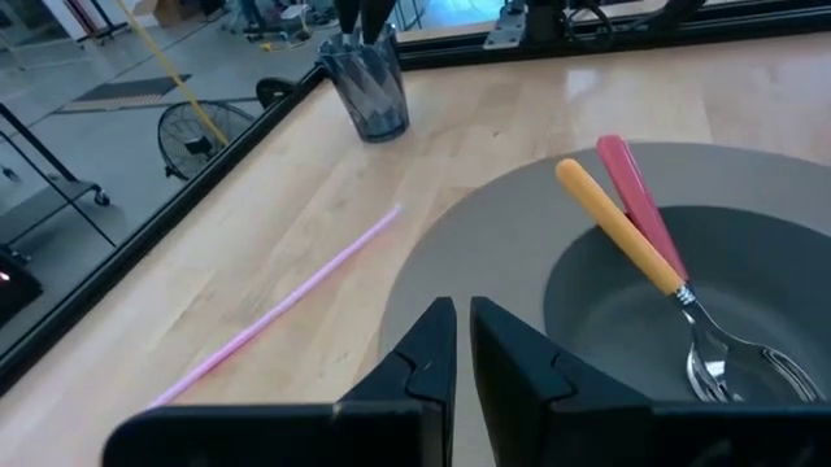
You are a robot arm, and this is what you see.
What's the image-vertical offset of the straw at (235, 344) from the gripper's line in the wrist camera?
down: 13.5 centimetres
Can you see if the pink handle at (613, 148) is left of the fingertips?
no
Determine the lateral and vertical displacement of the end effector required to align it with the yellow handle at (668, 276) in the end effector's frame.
right: 12.7 centimetres, down: 4.4 centimetres
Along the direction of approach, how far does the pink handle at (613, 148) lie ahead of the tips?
approx. 16.2 centimetres
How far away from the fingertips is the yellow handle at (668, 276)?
approx. 17.7 centimetres
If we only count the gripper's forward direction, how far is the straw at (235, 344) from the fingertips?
approx. 18.4 centimetres
